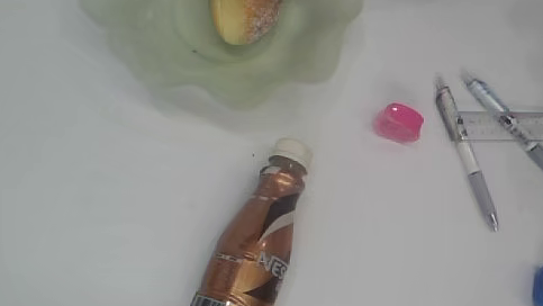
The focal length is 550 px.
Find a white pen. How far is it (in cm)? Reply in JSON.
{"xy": [445, 104], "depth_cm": 50.4}
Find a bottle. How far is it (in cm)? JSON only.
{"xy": [233, 303], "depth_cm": 39.1}
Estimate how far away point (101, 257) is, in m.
0.44
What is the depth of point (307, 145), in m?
0.48
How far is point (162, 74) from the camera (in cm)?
47.4
